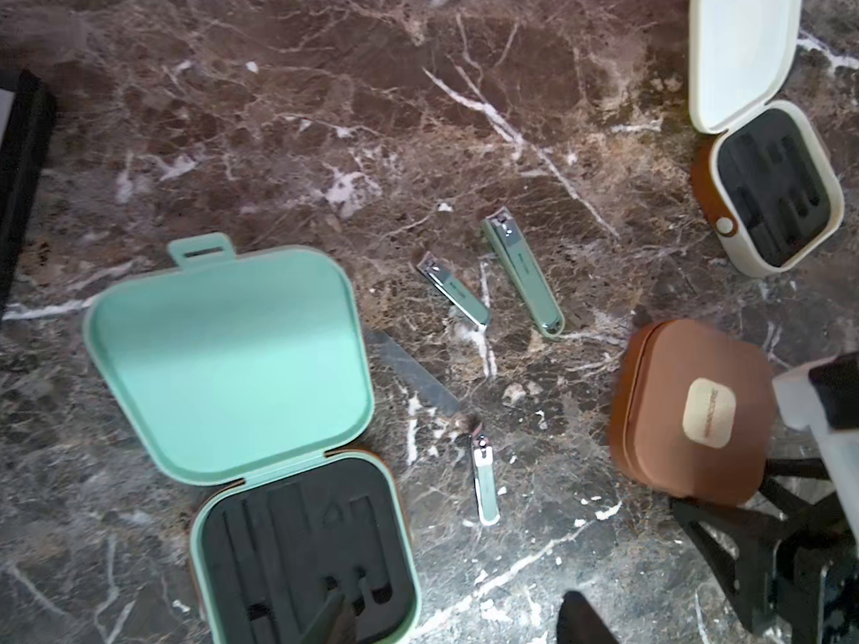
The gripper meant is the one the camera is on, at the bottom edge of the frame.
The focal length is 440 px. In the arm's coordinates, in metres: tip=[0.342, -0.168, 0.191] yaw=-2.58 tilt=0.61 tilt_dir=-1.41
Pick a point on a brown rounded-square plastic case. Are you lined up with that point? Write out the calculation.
Brown rounded-square plastic case: at (684, 359)
Going straight down, the gripper lands at: (377, 486)
Offset right in the picture ≈ 0.201 m
Offset up in the picture ≈ 0.070 m
Picture right, in the arm's axes = (cos(yaw), sin(yaw)) = (cos(-2.58), sin(-2.58)) = (-0.846, -0.533)
Picture up, in the arm's axes = (-sin(yaw), cos(yaw)) = (0.533, -0.846)
Move = offset right × picture right + offset up × picture up = 0.201 × (-0.846, -0.533) + 0.070 × (0.533, -0.846) = (-0.133, -0.166) m
Goal = tip + move = (0.342, -0.168) + (-0.133, -0.166) = (0.209, -0.334) m
Distance to move = √((-0.133)² + (-0.166)²) = 0.213 m
Lined up (within 0.02 m)? 0.213 ≥ 0.02, so no
